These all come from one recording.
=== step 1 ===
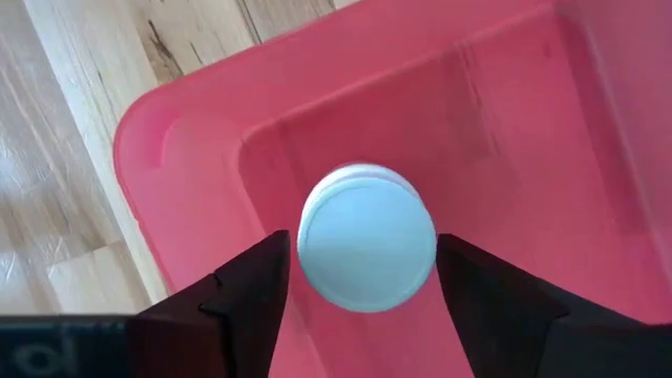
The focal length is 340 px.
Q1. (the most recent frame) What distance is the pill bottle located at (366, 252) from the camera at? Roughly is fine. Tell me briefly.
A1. It's 3 inches away.

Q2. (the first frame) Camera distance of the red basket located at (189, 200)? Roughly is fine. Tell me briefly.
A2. Maybe 5 inches.

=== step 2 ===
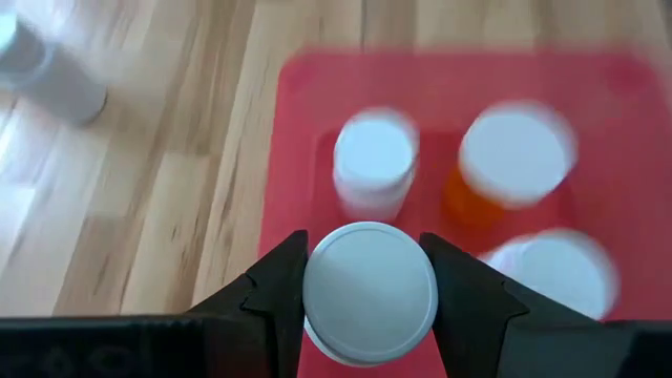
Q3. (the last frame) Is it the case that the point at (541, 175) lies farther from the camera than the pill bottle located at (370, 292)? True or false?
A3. true

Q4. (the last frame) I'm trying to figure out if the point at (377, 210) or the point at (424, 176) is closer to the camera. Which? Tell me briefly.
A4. The point at (377, 210) is in front.

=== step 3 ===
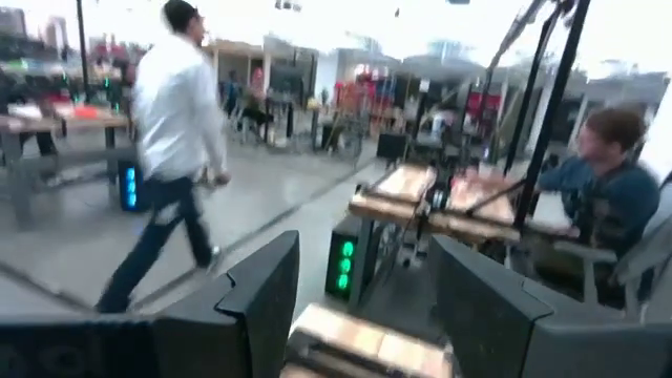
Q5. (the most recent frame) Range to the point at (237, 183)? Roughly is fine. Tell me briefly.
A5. Estimated at 170 inches.

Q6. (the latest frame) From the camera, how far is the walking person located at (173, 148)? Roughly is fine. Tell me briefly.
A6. Looks like 67 inches.

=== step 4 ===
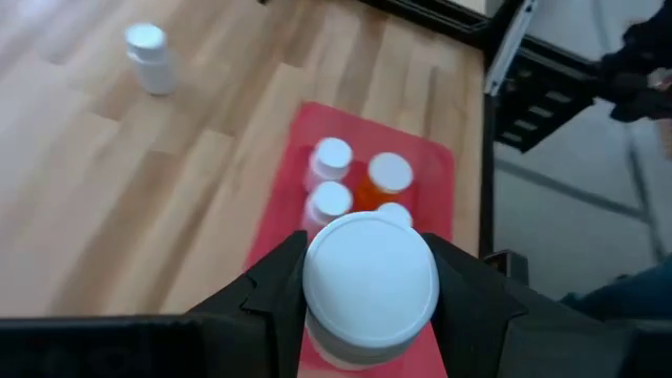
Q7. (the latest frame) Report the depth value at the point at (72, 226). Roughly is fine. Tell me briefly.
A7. Roughly 13 inches.

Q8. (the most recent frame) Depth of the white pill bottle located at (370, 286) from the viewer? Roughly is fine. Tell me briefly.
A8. Depth: 3 inches.

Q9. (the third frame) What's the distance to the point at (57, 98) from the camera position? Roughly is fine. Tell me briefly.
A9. I'd say 123 inches.

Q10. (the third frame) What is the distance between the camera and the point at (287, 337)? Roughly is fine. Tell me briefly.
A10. About 4 inches from the camera.

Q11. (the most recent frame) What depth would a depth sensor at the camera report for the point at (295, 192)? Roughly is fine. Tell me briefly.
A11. About 16 inches.

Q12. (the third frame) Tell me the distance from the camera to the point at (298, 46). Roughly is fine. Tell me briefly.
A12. It's 205 inches away.

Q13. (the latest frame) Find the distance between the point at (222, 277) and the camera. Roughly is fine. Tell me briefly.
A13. Around 13 inches.

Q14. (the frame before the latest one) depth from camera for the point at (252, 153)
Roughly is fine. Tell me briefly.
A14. Roughly 222 inches from the viewpoint.

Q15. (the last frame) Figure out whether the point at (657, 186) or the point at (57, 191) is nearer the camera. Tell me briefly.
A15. That would be the point at (57, 191).

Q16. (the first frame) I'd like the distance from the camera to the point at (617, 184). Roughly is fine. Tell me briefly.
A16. Estimated at 6 inches.

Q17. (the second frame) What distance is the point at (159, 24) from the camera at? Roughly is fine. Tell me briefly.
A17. It's roughly 11 inches from the lens.

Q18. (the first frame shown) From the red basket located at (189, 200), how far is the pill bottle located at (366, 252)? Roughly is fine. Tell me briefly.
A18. It's about 3 inches.

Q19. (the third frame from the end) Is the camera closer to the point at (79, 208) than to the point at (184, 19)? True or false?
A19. true

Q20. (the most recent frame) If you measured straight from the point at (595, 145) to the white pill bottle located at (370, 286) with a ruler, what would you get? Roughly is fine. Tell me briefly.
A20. approx 93 inches

